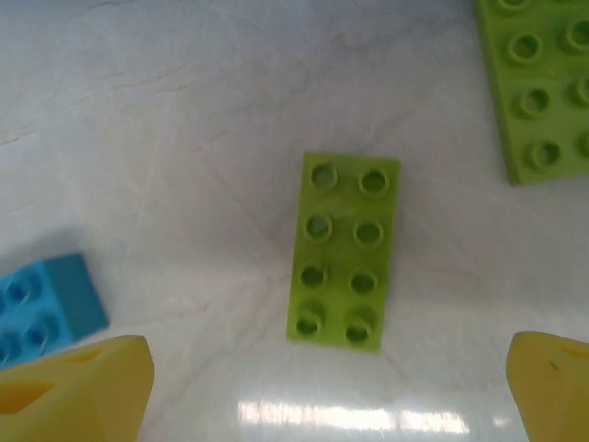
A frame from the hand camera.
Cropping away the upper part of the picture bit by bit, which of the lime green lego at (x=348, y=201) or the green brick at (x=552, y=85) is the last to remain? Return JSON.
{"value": "the lime green lego"}
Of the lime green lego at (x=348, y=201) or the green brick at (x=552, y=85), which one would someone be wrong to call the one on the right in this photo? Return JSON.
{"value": "the lime green lego"}
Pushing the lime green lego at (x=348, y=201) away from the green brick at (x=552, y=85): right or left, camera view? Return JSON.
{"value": "left"}
